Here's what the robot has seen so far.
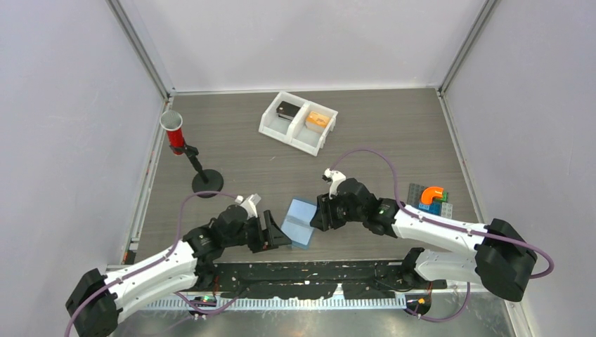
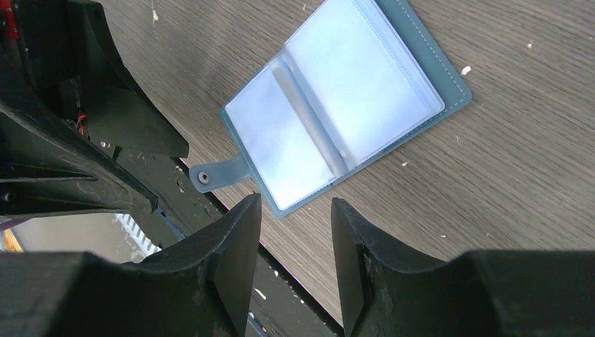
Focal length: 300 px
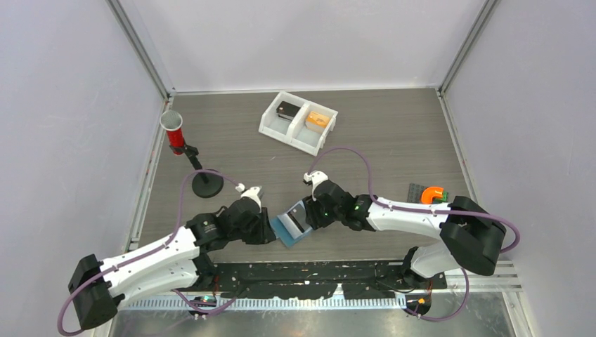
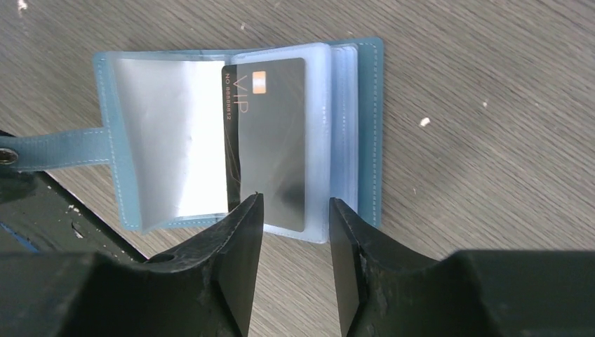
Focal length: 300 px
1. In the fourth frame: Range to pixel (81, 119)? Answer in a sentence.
Pixel (81, 119) appears at a camera distance of 21.5 cm.
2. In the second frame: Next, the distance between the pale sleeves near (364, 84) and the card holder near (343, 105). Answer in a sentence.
A straight line from the pale sleeves near (364, 84) to the card holder near (343, 105) would be 1.8 cm long.
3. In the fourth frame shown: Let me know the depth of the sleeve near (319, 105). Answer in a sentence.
The camera sees the sleeve near (319, 105) at a depth of 14.7 cm.
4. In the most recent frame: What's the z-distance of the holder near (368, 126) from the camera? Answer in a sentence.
From the lens, the holder near (368, 126) is about 16.1 cm away.
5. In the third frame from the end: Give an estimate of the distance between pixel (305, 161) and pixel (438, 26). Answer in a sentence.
Taking depth into account, pixel (305, 161) and pixel (438, 26) are 11.4 cm apart.
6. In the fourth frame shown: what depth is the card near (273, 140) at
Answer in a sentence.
The card near (273, 140) is at a depth of 15.9 cm.
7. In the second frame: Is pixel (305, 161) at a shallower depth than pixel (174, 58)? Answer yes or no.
Yes.
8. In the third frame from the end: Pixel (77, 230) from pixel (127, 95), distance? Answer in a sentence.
A string stretched from pixel (77, 230) to pixel (127, 95) would measure 32.0 cm.
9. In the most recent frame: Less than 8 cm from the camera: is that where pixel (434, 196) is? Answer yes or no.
No.
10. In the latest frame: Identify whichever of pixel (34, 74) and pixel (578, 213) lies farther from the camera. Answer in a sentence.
Ranking pixel (34, 74) and pixel (578, 213) by depth, the farther comes out as pixel (34, 74).
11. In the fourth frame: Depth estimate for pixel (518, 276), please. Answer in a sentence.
Pixel (518, 276) lies at roughly 3.2 cm from the camera.
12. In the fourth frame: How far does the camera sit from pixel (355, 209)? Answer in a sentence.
Pixel (355, 209) appears at a camera distance of 16.6 cm.
